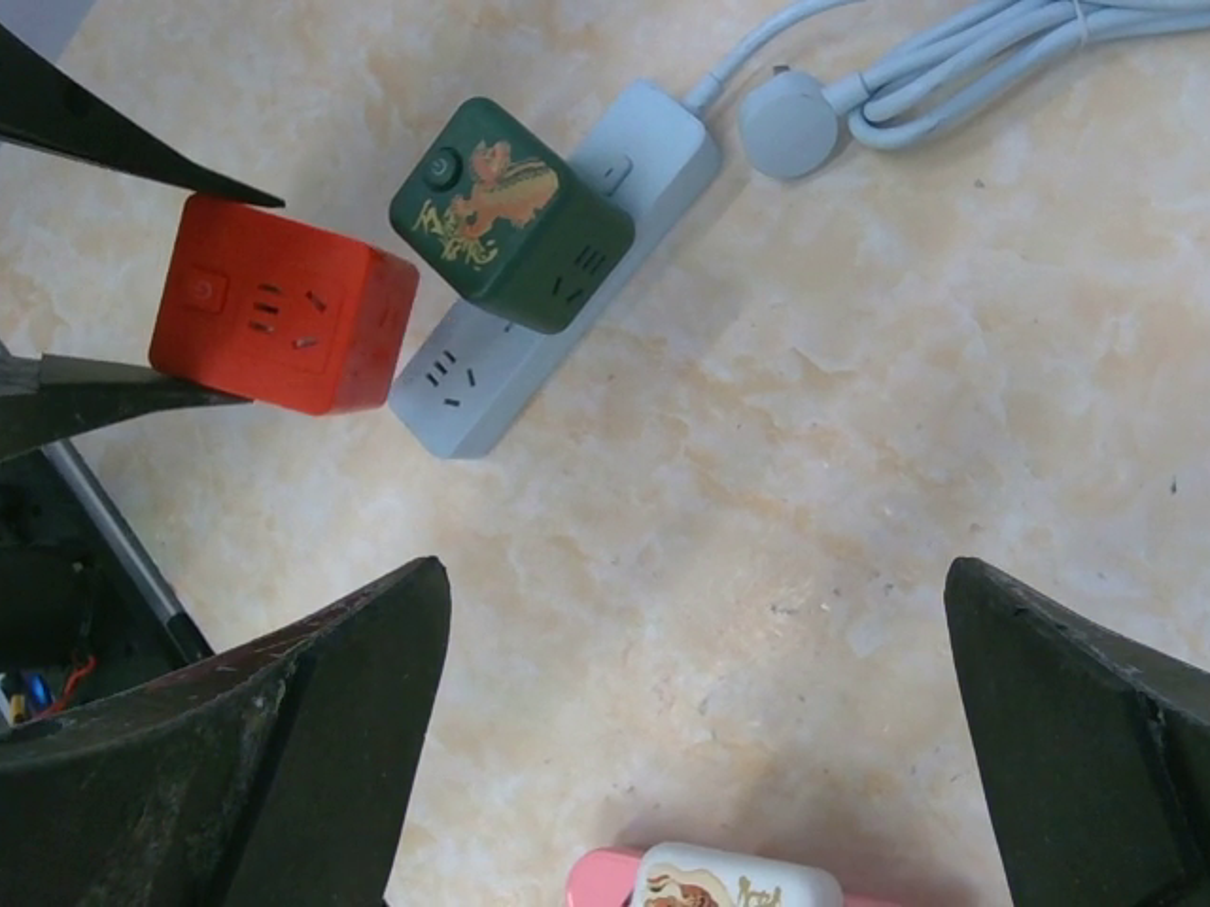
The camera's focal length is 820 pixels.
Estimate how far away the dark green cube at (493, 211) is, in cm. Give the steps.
Actual size ≈ 7.2 cm
Edges: (426, 156), (590, 292)
Size in the image = √((590 - 426)² + (292 - 156)²) = 213 px
Depth = focal length × actual size / size in the image = 820 × 7.2 / 213 = 27.7 cm
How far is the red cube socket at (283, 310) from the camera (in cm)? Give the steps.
Actual size ≈ 5.7 cm
Edges: (259, 399), (306, 226)
Size in the image = √((306 - 259)² + (399 - 226)²) = 179 px
Depth = focal length × actual size / size in the image = 820 × 5.7 / 179 = 26.1 cm
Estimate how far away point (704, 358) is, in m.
0.34
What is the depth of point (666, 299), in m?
0.34
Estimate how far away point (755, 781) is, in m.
0.32
